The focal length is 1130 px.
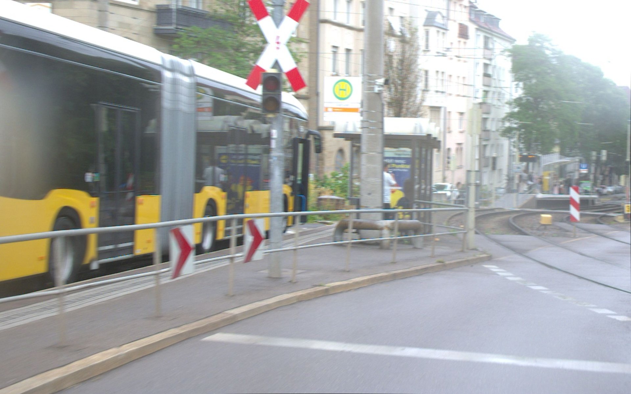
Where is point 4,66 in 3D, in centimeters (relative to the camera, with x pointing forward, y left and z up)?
(1574, 432, 176)

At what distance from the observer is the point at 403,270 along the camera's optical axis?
1822 centimetres

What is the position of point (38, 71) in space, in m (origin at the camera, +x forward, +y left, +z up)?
(15.80, 3.85, 1.69)

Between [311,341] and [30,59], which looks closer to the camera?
[311,341]

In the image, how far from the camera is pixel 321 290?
47.8 feet

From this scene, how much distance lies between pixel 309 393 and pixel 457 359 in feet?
7.01

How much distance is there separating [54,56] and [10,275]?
4.75 m

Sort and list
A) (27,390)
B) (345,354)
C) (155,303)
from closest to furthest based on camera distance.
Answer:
(27,390) → (345,354) → (155,303)

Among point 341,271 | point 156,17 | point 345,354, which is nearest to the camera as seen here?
point 345,354

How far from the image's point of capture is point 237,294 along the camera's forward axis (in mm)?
12857

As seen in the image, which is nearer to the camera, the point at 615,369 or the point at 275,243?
the point at 615,369

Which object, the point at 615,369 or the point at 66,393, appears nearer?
the point at 66,393

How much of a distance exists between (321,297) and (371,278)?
2.62m

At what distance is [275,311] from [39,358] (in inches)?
168

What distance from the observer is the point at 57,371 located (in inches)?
322

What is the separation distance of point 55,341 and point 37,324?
0.87 metres

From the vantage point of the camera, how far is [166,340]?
10024 millimetres

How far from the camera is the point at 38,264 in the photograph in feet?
41.1

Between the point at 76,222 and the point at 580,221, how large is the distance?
826 inches

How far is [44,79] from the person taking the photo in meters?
15.8

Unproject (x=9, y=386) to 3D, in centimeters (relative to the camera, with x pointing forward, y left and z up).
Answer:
(748, 202, -128)

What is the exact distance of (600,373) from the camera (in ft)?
31.1

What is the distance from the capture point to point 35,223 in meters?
12.4
